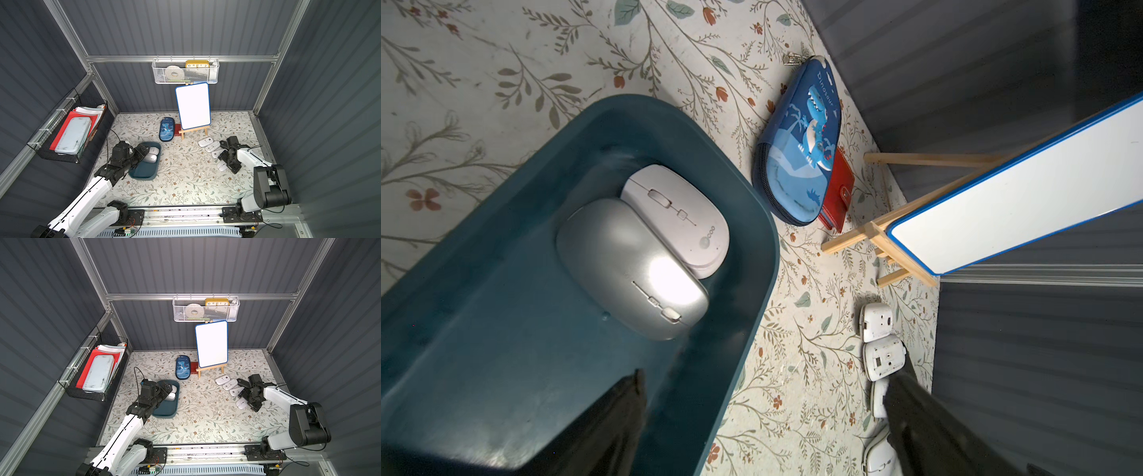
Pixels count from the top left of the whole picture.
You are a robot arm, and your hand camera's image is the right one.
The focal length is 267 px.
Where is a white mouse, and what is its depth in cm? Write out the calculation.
Pixel: (677, 218)
Endpoints: (639, 170), (722, 261)
Apparent size = √((722 - 639)² + (261 - 170)²) = 123 px
True size ≈ 9.3 cm
Depth = focal length × true size / apparent size = 267 × 9.3 / 123 = 20.2 cm
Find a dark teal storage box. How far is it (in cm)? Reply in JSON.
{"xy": [484, 329], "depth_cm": 14.9}
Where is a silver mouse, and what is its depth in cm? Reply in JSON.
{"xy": [632, 268], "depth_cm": 17.0}
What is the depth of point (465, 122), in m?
0.15
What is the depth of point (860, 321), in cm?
41.0
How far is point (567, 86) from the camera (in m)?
0.19
